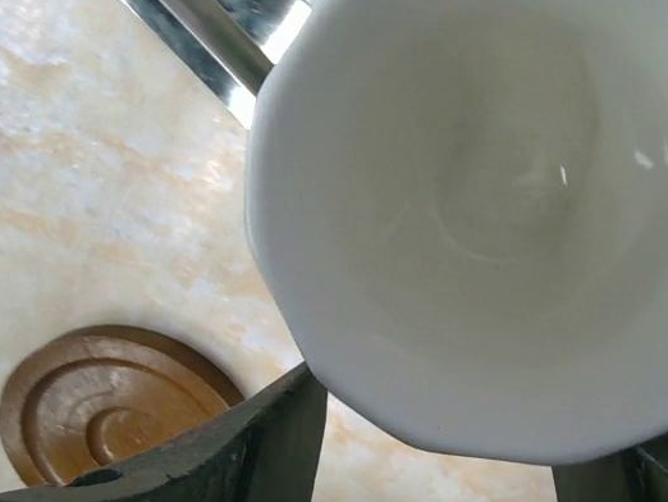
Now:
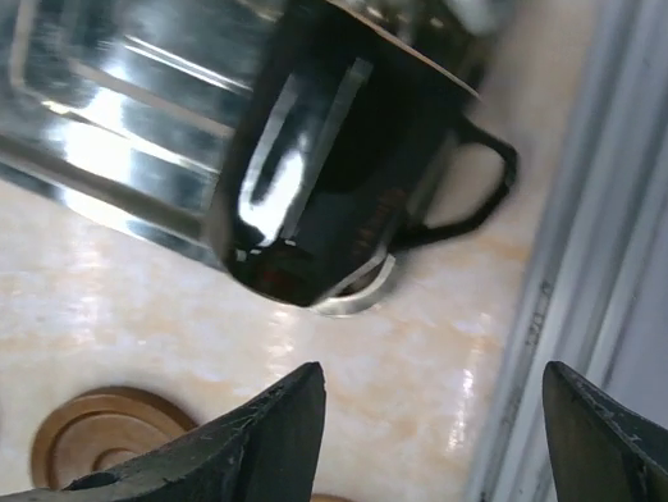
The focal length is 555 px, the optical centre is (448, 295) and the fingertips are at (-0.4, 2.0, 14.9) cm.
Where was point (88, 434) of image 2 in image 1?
[98, 384]
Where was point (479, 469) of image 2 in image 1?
out of view
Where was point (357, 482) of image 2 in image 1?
out of view
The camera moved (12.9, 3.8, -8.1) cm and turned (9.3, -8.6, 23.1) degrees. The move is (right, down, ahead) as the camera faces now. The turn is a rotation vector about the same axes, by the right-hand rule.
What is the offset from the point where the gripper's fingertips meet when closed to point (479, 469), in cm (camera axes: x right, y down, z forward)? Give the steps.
In image 1: out of view, so can't triangulate
Estimated depth ≈ 31.1 cm
Right of the camera = (x - centre x) × depth / focal length = (479 - 448) × 31.1 / 555 = 1.7 cm
Down from the camera = (y - centre y) × depth / focal length = (469 - 295) × 31.1 / 555 = 9.8 cm
From the fingertips = (right, down, depth) - fingertips = (1.7, 9.8, 31.1) - (-0.4, 2.0, 14.9) = (2.1, 7.8, 16.2) cm
Between the fingers? no
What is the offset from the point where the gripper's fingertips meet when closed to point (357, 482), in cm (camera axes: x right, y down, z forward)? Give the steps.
In image 1: out of view, so can't triangulate
Estimated depth ≈ 31.6 cm
Right of the camera = (x - centre x) × depth / focal length = (357 - 448) × 31.6 / 555 = -5.2 cm
Down from the camera = (y - centre y) × depth / focal length = (482 - 295) × 31.6 / 555 = 10.6 cm
From the fingertips = (right, down, depth) - fingertips = (-5.2, 10.6, 31.6) - (-0.4, 2.0, 14.9) = (-4.8, 8.6, 16.7) cm
Between the fingers? no
